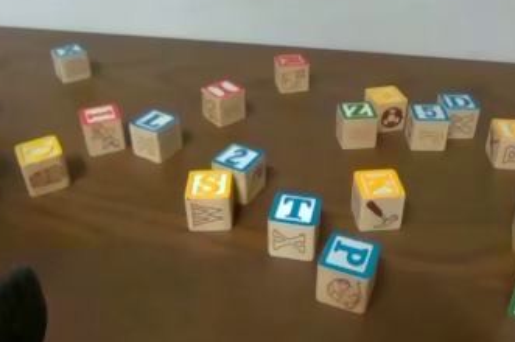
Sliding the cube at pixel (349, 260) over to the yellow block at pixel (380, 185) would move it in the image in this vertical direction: up.
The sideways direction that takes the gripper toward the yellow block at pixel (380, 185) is right.
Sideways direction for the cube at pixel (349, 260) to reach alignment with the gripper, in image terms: left.
